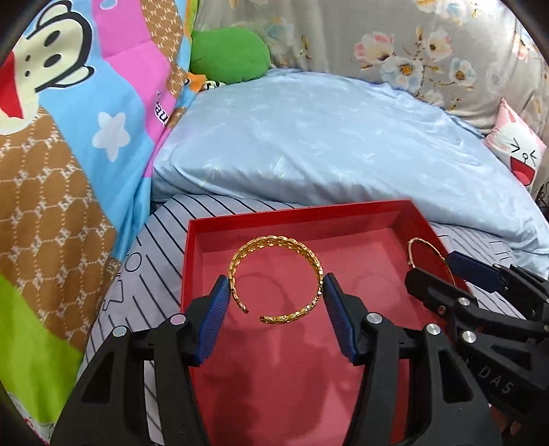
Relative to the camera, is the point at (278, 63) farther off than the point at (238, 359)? Yep
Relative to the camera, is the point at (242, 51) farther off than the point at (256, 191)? Yep
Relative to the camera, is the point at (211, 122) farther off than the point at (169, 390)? Yep
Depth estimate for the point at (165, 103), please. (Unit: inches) 11.8 in
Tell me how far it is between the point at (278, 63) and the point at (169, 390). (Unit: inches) 41.0 in
